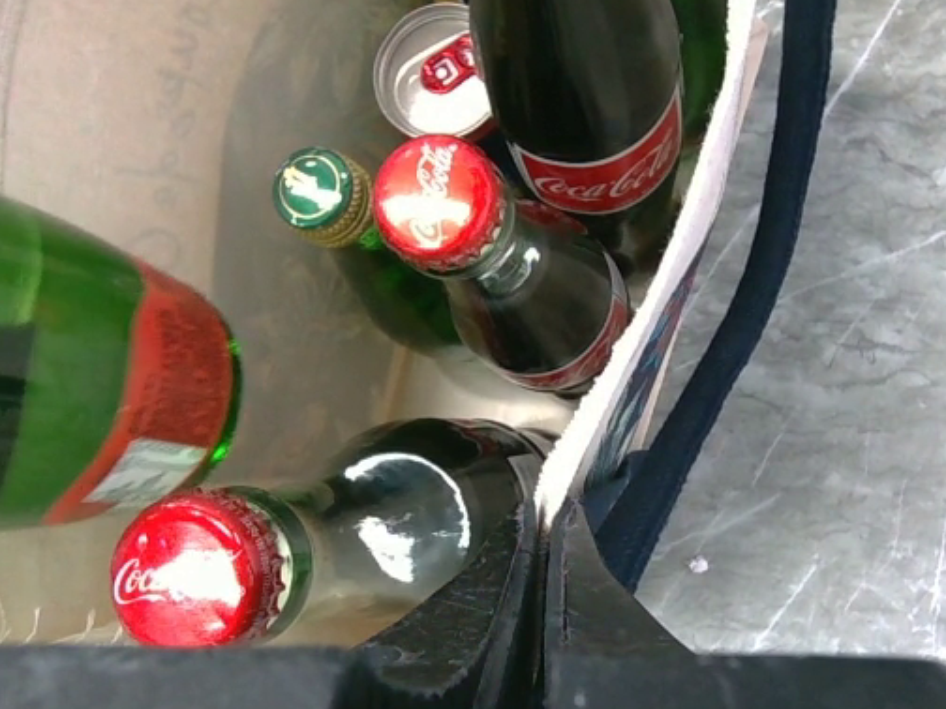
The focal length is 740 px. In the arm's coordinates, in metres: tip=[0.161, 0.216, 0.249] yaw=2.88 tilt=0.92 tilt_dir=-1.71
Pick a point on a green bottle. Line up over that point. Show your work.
Green bottle: at (323, 190)
Where the gripper would land: (644, 482)
Gap right in the image ≈ -0.077 m
Gap up in the image ≈ 0.091 m
Image right, in the arm's axes = (cos(yaw), sin(yaw)) = (cos(2.88), sin(2.88)) = (-0.966, 0.259)
Image up, in the arm's axes = (-sin(yaw), cos(yaw)) = (-0.259, -0.966)
Move = gap right × image right + gap up × image up = -0.077 × (-0.966, 0.259) + 0.091 × (-0.259, -0.966) = (0.051, -0.108) m
New position = tip + move = (0.161, 0.216) + (0.051, -0.108) = (0.212, 0.108) m
Length of the move = √(0.051² + (-0.108)²) = 0.119 m
Lined up before the move (within 0.02 m)? 0.119 ≥ 0.02, so no
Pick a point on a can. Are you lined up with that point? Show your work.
Can: at (428, 83)
Where the gripper would land: (644, 482)
Gap right in the image ≈ -0.067 m
Gap up in the image ≈ 0.149 m
Image right, in the arm's axes = (cos(yaw), sin(yaw)) = (cos(2.88), sin(2.88)) = (-0.966, 0.259)
Image up, in the arm's axes = (-sin(yaw), cos(yaw)) = (-0.259, -0.966)
Move = gap right × image right + gap up × image up = -0.067 × (-0.966, 0.259) + 0.149 × (-0.259, -0.966) = (0.026, -0.161) m
New position = tip + move = (0.161, 0.216) + (0.026, -0.161) = (0.187, 0.055) m
Length of the move = √(0.026² + (-0.161)²) = 0.163 m
Lined up (within 0.02 m)? 0.163 ≥ 0.02, so no
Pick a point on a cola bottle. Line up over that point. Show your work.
Cola bottle: at (579, 59)
Where the gripper would land: (644, 482)
Gap right in the image ≈ 0.001 m
Gap up in the image ≈ 0.113 m
Image right, in the arm's axes = (cos(yaw), sin(yaw)) = (cos(2.88), sin(2.88)) = (-0.966, 0.259)
Image up, in the arm's axes = (-sin(yaw), cos(yaw)) = (-0.259, -0.966)
Move = gap right × image right + gap up × image up = 0.001 × (-0.966, 0.259) + 0.113 × (-0.259, -0.966) = (-0.030, -0.109) m
New position = tip + move = (0.161, 0.216) + (-0.030, -0.109) = (0.131, 0.107) m
Length of the move = √((-0.030)² + (-0.109)²) = 0.113 m
Lined up before the move (within 0.02 m)? 0.113 ≥ 0.02, so no
